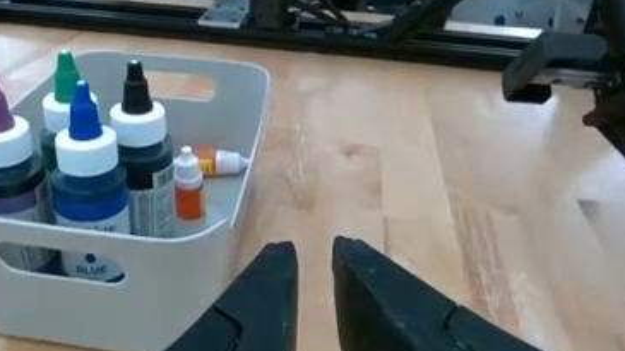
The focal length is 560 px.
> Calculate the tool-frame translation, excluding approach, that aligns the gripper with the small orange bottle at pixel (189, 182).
left 5.3 centimetres, down 7.7 centimetres
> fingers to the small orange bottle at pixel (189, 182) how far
24.0 centimetres
